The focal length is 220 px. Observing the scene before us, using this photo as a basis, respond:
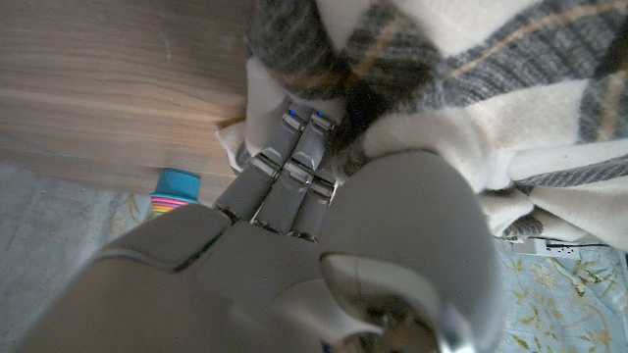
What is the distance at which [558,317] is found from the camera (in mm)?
650

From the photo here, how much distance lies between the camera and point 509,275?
2.244 feet

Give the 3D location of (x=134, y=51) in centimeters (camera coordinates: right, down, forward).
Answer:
(-12.4, -8.3, 14.7)

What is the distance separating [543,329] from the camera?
0.635m

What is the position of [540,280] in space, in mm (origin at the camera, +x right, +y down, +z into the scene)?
(692, 279, 680)

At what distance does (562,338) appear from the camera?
0.630m

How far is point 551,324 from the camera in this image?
2.106 ft

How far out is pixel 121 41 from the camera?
0.142 m

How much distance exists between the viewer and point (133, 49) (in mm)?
146

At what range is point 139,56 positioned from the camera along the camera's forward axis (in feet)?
0.494

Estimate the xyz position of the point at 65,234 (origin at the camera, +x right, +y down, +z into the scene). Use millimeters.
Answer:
(-622, 115, 536)

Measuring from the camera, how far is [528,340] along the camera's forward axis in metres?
0.624
